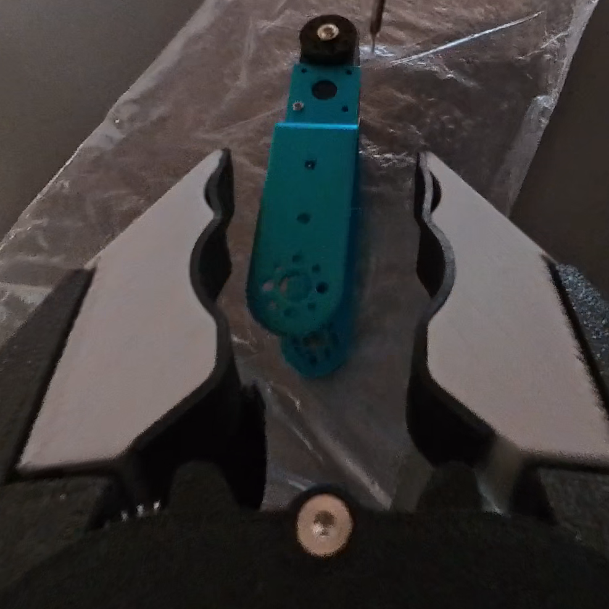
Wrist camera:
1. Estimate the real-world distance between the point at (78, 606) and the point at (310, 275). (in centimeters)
8.6
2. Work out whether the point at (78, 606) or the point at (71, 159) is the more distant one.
point at (71, 159)
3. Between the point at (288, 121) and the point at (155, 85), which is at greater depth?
point at (155, 85)
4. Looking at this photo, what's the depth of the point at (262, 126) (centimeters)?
20.6
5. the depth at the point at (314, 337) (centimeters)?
15.3
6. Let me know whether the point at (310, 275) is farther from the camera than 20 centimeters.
No
